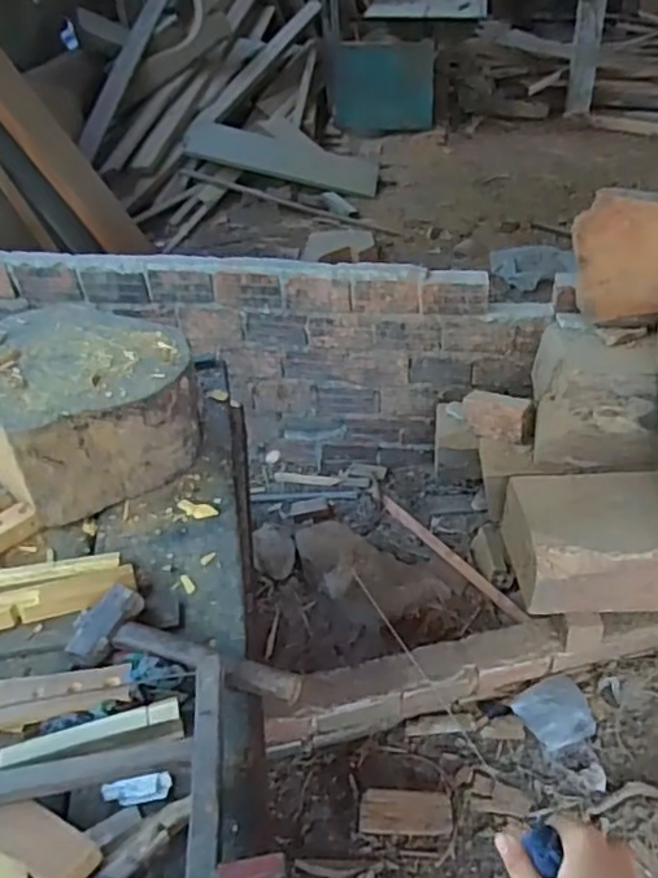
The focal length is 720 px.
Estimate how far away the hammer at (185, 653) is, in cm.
99.9
